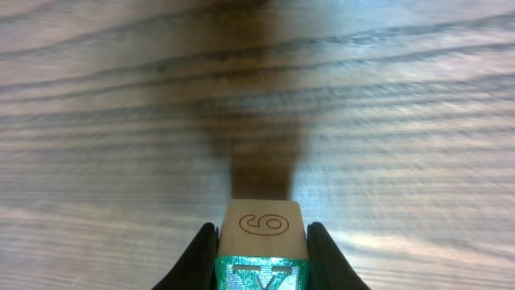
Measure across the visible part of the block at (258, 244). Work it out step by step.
Actual size: about 2.8 cm
Edges: (219, 244), (306, 244)
Apparent size = 306 - 219 = 87 px
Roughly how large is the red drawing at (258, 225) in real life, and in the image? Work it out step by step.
Actual size: about 1.7 cm
Edges: (240, 225), (288, 225)
Apparent size = 288 - 240 = 48 px
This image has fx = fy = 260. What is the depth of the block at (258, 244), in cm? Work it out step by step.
Distance from the camera = focal length * actual size / apparent size = 260 * 2.8 / 87 = 8.4 cm
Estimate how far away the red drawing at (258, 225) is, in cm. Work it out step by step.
Distance from the camera = focal length * actual size / apparent size = 260 * 1.7 / 48 = 9.2 cm
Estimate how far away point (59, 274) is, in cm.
15.3
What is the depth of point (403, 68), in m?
0.09
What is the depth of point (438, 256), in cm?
13.4
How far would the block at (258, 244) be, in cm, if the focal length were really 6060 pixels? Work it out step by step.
Distance from the camera = focal length * actual size / apparent size = 6060 * 2.8 / 87 = 195.0 cm
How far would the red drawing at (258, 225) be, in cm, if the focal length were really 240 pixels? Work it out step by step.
Distance from the camera = focal length * actual size / apparent size = 240 * 1.7 / 48 = 8.5 cm
